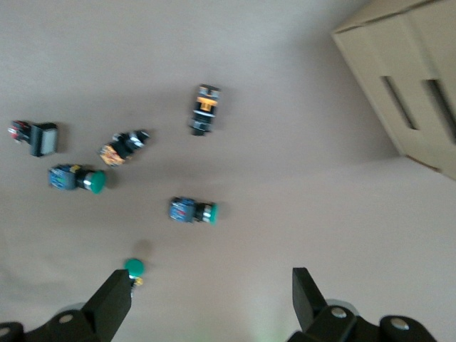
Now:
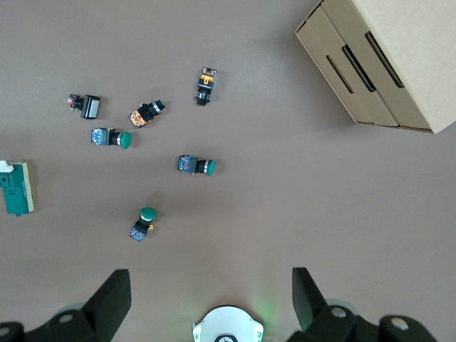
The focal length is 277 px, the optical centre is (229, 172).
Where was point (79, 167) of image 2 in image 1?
[38, 213]
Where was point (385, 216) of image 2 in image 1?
[423, 260]
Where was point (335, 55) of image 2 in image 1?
[403, 83]
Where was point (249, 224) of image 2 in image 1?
[260, 273]
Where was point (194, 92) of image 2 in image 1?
[188, 118]
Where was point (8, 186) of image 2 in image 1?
out of view
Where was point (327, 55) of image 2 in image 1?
[386, 76]
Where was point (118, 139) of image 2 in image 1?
[86, 182]
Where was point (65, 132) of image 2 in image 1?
[13, 170]
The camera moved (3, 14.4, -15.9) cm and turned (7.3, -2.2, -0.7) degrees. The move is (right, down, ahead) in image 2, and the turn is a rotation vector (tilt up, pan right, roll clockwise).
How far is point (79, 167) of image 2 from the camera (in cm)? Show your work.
In image 1: (38, 213)
Lens distortion: small
Without the rotation = (38, 213) rotated by (-7.3, 2.2, 0.7) degrees = (48, 246)
Shift in y = 246 − 167 = 79 px
Pixels from centre = 246 − 172 = 74 px
Depth = (focal length × move down − pixels from centre × move ahead) ÷ shift = (277 × 14.4 − 74 × (-15.9)) ÷ 79 = (3988.8 − (-1176.6)) ÷ 79 = 5165.4 ÷ 79 = 65.4 cm
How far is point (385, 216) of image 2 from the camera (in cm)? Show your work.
In image 1: (423, 260)
Lens distortion: small
Without the rotation = (423, 260) rotated by (-7.3, 2.2, 0.7) degrees = (449, 307)
Shift in y = 307 − 216 = 91 px
Pixels from centre = 307 − 172 = 135 px
Depth = (focal length × move down − pixels from centre × move ahead) ÷ shift = (277 × 14.4 − 135 × (-15.9)) ÷ 91 = (3988.8 − (-2146.5)) ÷ 91 = 6135.3 ÷ 91 = 67.4 cm
